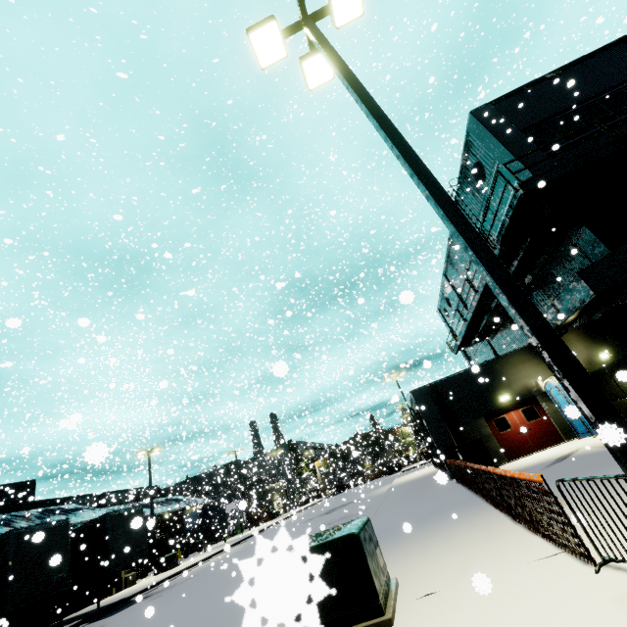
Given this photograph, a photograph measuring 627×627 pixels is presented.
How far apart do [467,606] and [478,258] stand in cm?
422

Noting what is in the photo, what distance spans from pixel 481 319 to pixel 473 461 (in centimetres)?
931

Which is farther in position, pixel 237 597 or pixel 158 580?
pixel 158 580

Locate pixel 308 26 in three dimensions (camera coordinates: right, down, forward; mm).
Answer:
(-107, -5709, 6246)

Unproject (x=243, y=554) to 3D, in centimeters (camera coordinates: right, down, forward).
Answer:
(-453, 1561, 2027)

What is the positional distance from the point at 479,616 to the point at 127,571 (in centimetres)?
3653

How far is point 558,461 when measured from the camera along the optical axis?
38.1 feet

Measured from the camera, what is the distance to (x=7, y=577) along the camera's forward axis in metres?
12.4

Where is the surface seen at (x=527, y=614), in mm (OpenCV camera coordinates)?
(2226, 3132, 3260)

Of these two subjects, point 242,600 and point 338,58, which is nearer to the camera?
point 242,600

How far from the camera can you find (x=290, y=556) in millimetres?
438

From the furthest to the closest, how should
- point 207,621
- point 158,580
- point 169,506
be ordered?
point 169,506
point 158,580
point 207,621

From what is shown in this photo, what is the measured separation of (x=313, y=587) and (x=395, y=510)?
15.5 metres

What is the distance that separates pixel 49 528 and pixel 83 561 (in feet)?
13.7

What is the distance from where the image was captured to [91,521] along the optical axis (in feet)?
57.9

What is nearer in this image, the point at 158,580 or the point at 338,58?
the point at 338,58

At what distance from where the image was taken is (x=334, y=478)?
59156 millimetres

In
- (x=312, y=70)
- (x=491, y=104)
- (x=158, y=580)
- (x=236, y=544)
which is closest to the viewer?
(x=312, y=70)

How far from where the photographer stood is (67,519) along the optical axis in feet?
50.4

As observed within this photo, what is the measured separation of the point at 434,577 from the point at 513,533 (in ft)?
6.02

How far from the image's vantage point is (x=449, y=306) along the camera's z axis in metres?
32.5

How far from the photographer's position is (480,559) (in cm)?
508

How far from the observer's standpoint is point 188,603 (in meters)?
11.6
